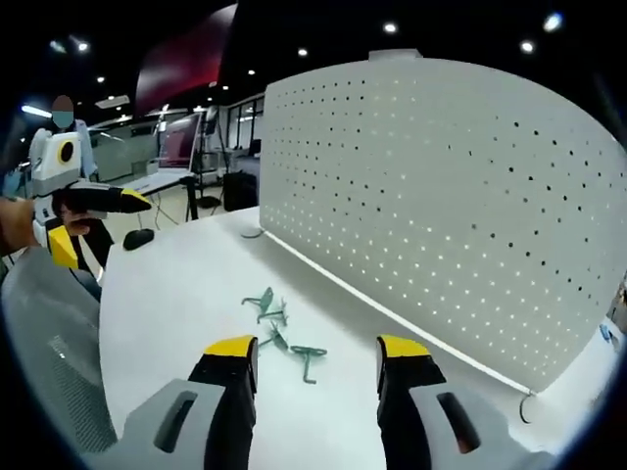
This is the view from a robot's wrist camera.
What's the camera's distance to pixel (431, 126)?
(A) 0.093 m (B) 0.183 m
(B)
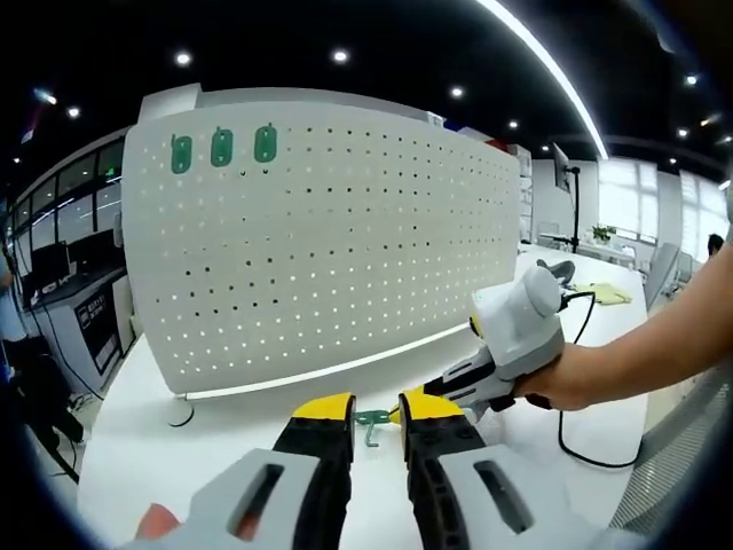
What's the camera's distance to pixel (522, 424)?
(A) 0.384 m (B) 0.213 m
(B)
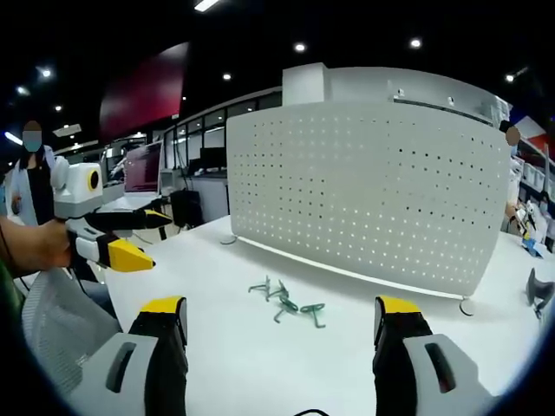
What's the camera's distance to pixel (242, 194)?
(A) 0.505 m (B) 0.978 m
(A)
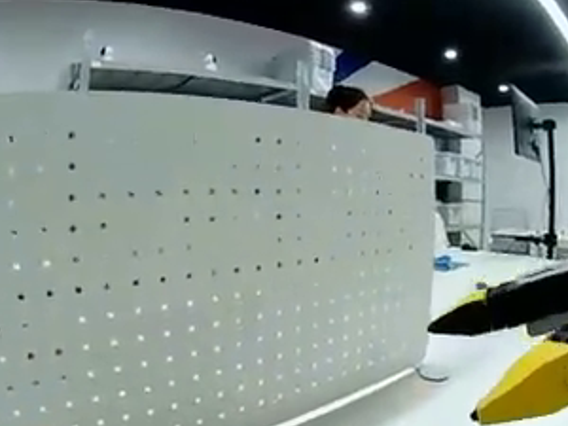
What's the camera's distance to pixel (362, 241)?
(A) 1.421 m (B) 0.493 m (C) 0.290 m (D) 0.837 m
(B)
